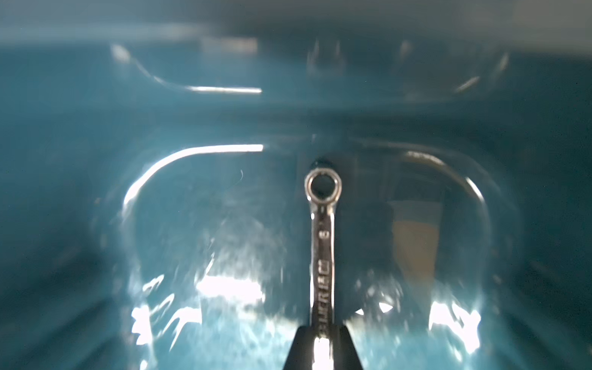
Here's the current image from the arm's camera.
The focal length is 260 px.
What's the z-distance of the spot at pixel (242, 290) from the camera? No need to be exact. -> ~0.09 meters.
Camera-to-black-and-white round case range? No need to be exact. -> I don't see a black-and-white round case.
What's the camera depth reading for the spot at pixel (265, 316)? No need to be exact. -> ~0.10 meters.
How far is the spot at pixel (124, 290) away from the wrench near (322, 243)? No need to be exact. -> ~0.07 meters.
